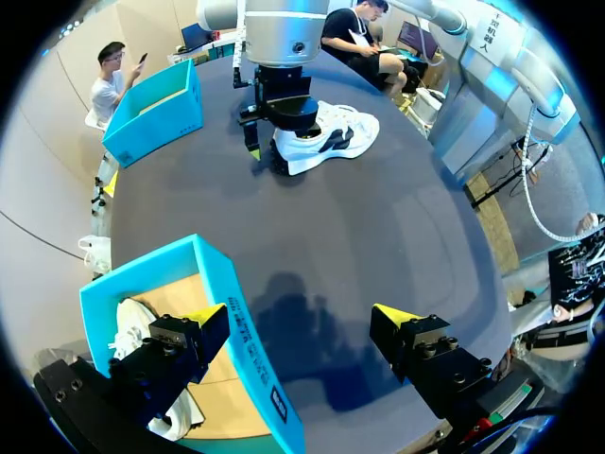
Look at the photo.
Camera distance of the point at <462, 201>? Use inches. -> Roughly 17 in.
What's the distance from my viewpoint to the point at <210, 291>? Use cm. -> Roughly 20 cm.
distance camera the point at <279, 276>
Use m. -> Roughly 0.35 m.
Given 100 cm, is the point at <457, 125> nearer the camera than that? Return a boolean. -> True
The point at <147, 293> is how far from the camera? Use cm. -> Roughly 31 cm.
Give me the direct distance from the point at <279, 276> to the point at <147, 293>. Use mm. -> Roughly 288 mm.
